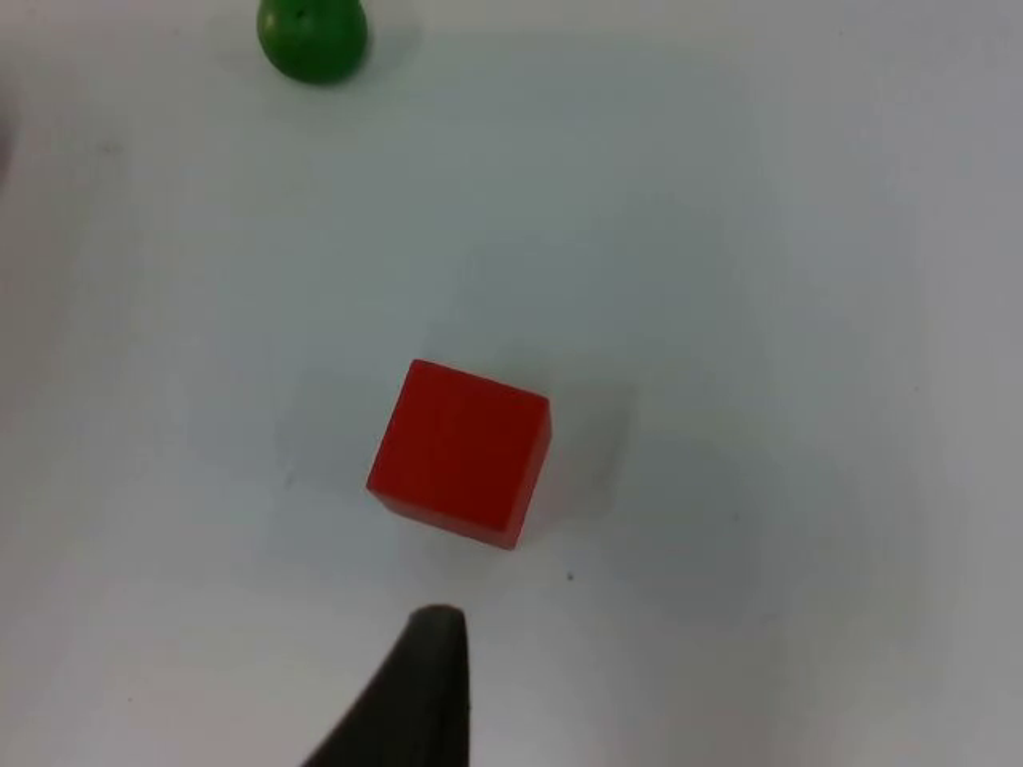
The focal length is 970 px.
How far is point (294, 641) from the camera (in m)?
0.358
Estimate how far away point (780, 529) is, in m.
0.360
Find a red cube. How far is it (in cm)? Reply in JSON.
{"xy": [459, 449], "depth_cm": 32.4}
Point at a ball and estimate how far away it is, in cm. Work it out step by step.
Location: (314, 34)
Edge pixels: (259, 43), (370, 43)
Size in the image = 370 − 259 = 111 px
Real size ≈ 4.6 cm
Distance from the camera = focal length × real size ÷ size in the image = 970 × 4.6 ÷ 111 = 40.2 cm
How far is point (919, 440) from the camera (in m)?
0.367
